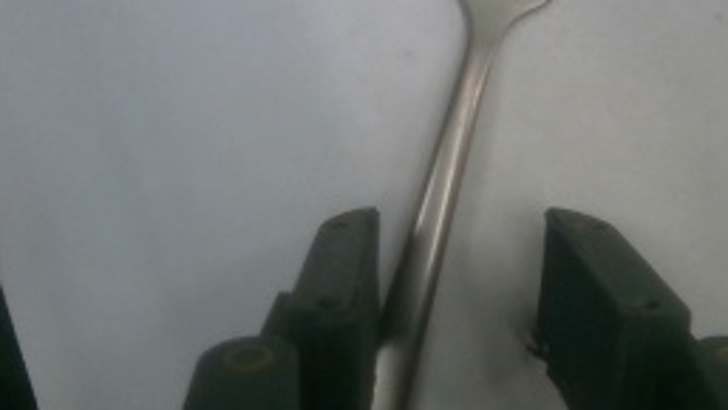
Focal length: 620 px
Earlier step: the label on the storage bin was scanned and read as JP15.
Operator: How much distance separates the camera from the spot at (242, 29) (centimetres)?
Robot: 12.0 centimetres
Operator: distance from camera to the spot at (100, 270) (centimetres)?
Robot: 12.1 centimetres
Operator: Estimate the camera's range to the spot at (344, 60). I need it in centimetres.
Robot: 11.7 centimetres
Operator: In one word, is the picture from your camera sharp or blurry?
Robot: Blurry
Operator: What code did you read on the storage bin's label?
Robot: The storage bin's label read JP15.
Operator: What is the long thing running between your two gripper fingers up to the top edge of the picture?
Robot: A shiny metal utensil, its head cut off
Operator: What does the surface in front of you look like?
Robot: It is a plain, pale grey-white surface.
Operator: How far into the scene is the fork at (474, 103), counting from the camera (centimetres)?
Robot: 11.2 centimetres
